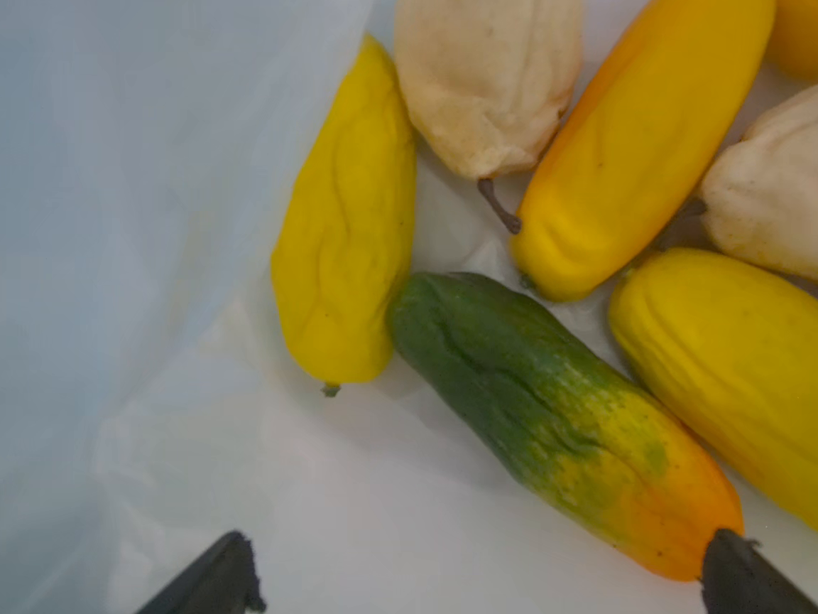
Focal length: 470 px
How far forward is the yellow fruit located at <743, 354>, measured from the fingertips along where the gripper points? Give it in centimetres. 5.8
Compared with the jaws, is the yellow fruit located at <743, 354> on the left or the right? right
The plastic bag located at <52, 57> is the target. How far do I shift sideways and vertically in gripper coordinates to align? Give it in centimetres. left: 19.8 and up: 7.8
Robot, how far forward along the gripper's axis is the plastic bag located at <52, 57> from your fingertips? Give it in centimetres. 18.3
